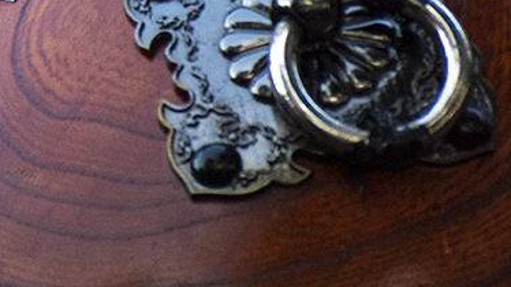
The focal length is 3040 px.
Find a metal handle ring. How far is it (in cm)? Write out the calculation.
Position in the image: (402, 130)
Endpoints: (276, 90), (472, 55)
Size in pixels = √((472 - 276)² + (90 - 55)²) = 199 px
Physical size ≈ 8.3 cm
Distance from the camera = focal length · physical size / size in pixels = 3040 · 8.3 / 199 = 126.8 cm
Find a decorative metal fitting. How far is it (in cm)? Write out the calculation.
Position in the image: (310, 52)
Endpoints: (138, 44), (476, 52)
Size in pixels = √((476 - 138)² + (52 - 44)²) = 338 px
Physical size ≈ 14.1 cm
Distance from the camera = focal length · physical size / size in pixels = 3040 · 14.1 / 338 = 126.8 cm
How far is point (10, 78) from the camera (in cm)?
131.1
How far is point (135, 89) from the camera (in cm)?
128.7
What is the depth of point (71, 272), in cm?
126.7
